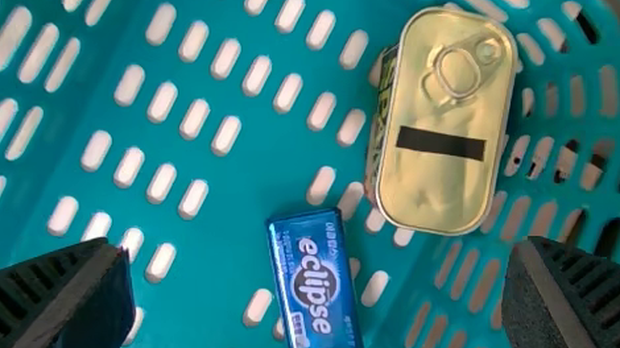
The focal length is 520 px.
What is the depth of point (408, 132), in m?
0.236
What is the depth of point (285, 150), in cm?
27.5
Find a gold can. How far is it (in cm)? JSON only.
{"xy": [449, 70], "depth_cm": 23.7}
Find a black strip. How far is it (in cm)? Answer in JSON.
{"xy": [425, 141], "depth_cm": 23.8}
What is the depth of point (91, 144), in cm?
25.8
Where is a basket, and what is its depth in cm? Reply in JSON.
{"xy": [152, 66], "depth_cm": 26.0}
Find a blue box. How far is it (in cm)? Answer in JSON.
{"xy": [317, 294], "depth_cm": 26.2}
